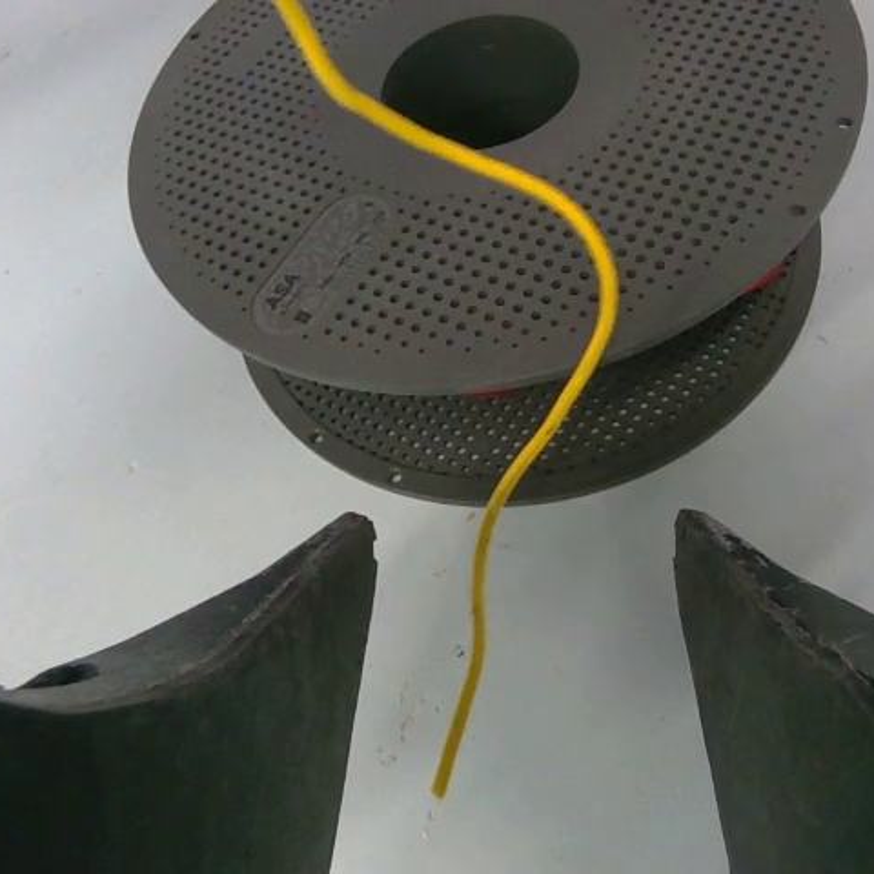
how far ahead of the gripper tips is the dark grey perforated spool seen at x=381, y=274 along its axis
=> Something like 0.064 m.
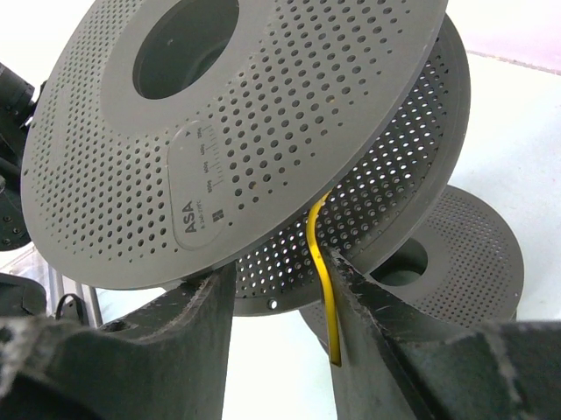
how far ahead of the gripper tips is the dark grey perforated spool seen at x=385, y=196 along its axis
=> Something like 0.010 m.
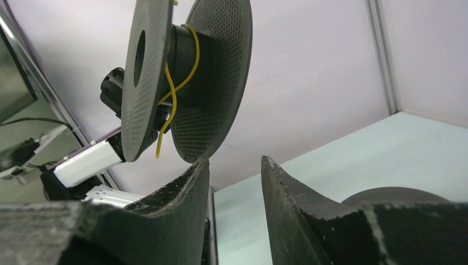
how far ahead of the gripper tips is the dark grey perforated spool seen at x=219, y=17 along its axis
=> Something like 0.147 m.
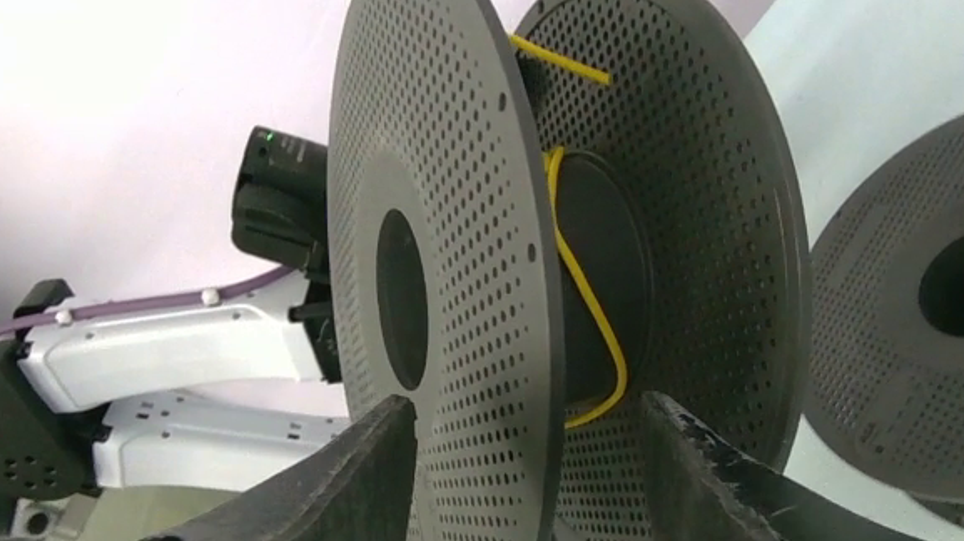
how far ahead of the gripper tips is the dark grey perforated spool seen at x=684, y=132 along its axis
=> Something like 0.073 m.
